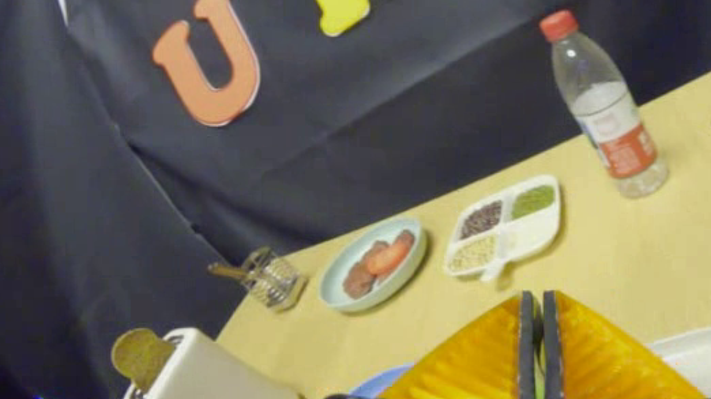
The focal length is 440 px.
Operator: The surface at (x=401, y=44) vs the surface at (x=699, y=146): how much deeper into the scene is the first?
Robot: 40.4 centimeters.
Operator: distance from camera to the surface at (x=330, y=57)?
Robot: 83.9 centimeters.
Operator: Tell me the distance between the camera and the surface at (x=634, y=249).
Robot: 33.7 centimeters.
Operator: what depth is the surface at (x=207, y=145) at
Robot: 108.8 centimeters.
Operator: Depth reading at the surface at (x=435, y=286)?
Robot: 54.3 centimeters.
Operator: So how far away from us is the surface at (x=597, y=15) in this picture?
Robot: 58.5 centimeters.
